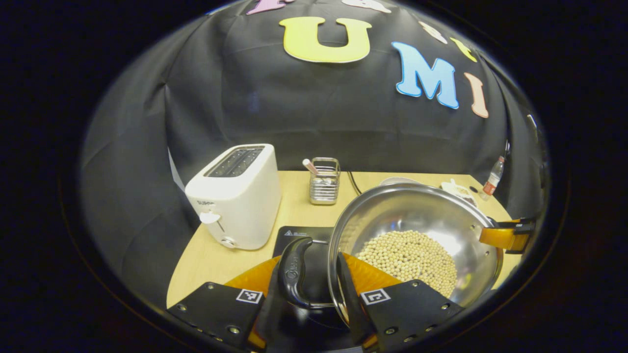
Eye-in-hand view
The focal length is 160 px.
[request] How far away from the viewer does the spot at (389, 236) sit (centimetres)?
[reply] Approx. 22.6 centimetres.
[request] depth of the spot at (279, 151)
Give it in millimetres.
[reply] Approx. 574 millimetres.
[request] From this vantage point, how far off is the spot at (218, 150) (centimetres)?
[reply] Approx. 54.5 centimetres.
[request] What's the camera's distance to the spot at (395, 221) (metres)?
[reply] Approx. 0.239 metres.
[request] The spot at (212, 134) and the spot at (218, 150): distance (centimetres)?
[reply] Approx. 8.4 centimetres.
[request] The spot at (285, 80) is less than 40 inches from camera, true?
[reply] Yes.
